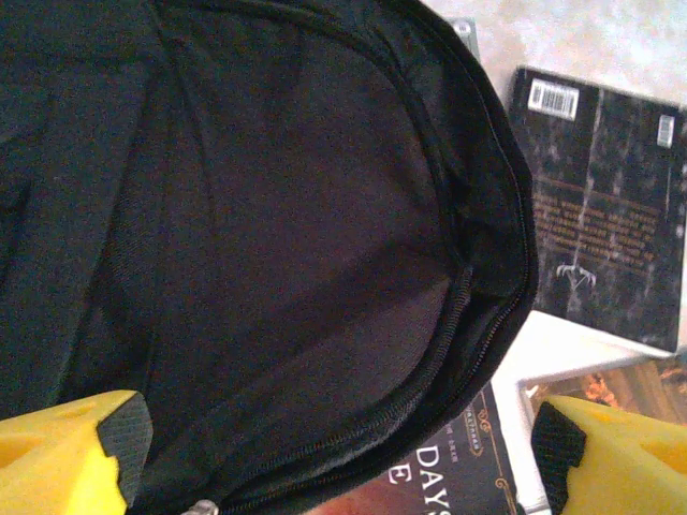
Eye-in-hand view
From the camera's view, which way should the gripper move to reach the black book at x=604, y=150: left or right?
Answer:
Right.
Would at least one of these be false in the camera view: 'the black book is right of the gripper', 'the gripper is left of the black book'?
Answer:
No.
